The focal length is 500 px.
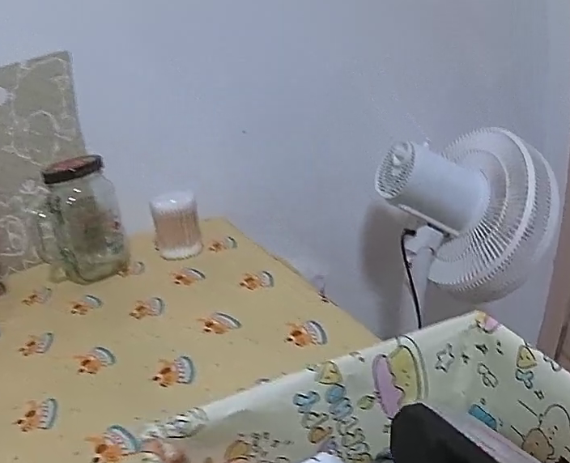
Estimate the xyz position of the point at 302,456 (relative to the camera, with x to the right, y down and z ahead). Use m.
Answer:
(0.009, 0.105, 0.218)

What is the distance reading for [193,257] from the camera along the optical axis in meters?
0.599

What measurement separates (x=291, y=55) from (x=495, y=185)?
1.179 feet

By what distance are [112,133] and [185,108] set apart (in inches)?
4.26

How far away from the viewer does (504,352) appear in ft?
0.794

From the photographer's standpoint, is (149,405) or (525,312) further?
(525,312)

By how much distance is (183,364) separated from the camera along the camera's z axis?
15.48 inches

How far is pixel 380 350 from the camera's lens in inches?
9.21

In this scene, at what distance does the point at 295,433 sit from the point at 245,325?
234 mm

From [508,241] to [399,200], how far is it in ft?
0.546

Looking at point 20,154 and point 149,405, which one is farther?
point 20,154

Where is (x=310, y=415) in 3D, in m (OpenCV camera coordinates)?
(0.012, 0.083, 0.216)

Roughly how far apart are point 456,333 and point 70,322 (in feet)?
1.270

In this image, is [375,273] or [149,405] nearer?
[149,405]

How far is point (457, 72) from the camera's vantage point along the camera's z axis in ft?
2.935

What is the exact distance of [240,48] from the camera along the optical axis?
69.5 centimetres

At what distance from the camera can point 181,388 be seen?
363 mm

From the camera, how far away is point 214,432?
194 millimetres

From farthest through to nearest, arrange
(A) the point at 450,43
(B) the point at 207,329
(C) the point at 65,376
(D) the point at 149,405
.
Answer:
(A) the point at 450,43
(B) the point at 207,329
(C) the point at 65,376
(D) the point at 149,405

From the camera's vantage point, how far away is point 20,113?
0.573m

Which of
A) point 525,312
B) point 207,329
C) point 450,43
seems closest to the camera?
point 207,329

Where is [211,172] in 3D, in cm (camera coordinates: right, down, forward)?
(-10.5, -9.0, 72.9)

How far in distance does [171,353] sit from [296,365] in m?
0.111
